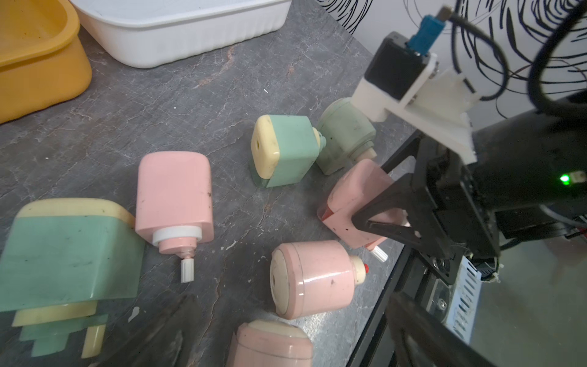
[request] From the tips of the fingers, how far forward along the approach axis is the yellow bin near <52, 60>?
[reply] 6.4 in
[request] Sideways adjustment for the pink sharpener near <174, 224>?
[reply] 3.4 in left
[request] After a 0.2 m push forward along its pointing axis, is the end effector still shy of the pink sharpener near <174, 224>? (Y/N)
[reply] N
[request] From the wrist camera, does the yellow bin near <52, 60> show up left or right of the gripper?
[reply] left
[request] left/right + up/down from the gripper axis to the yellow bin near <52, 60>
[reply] 9.0 in left, then 3.9 in up
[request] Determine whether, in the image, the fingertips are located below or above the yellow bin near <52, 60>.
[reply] below
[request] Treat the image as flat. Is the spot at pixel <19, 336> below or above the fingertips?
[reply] below
